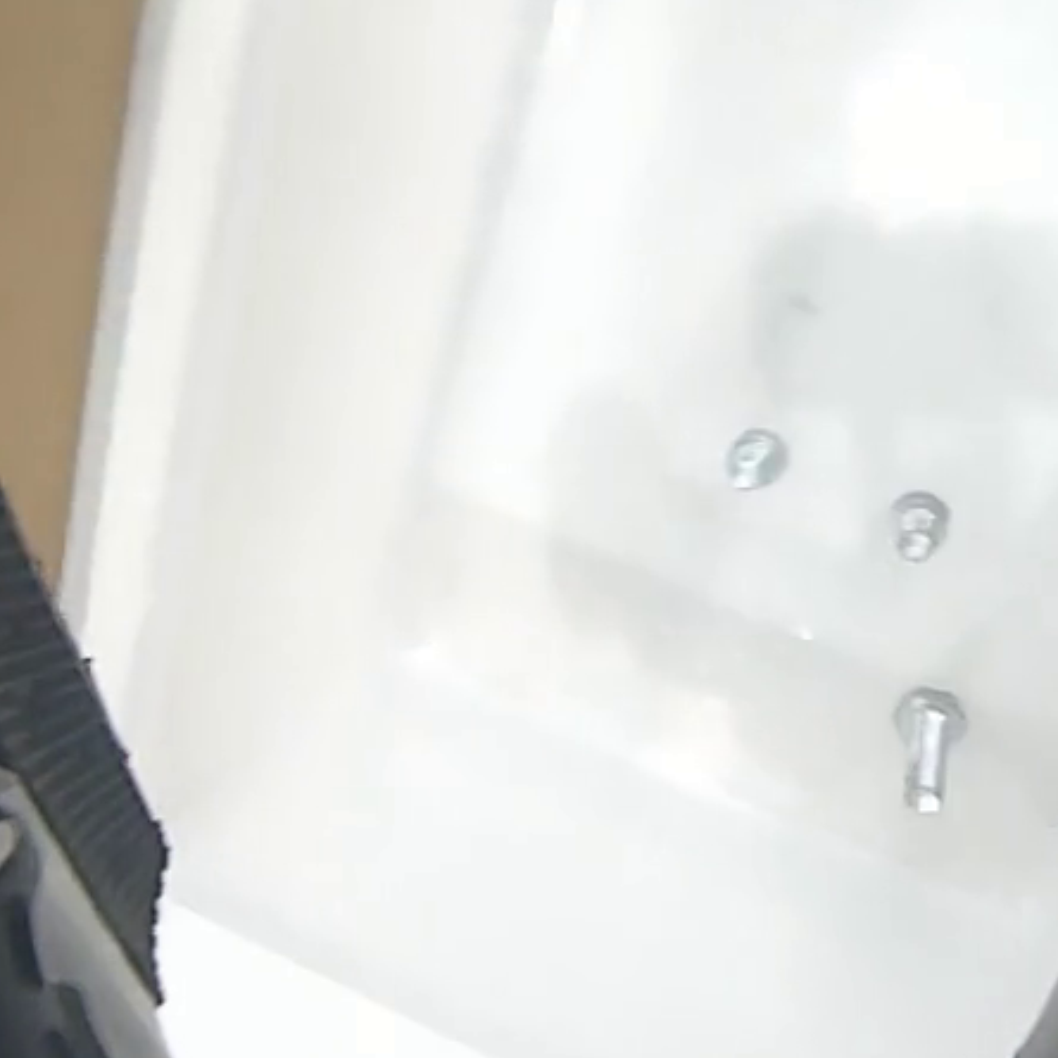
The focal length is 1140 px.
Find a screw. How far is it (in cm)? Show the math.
Location: (935, 716)
Edge pixels: (930, 688), (930, 811)
Apparent span = 811 - 688 = 123 px
Actual span ~ 2.7 cm
Distance = focal length * actual span / apparent span = 1140 * 2.7 / 123 = 25.0 cm
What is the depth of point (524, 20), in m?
0.250
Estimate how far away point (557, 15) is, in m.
0.247
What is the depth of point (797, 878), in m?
0.284
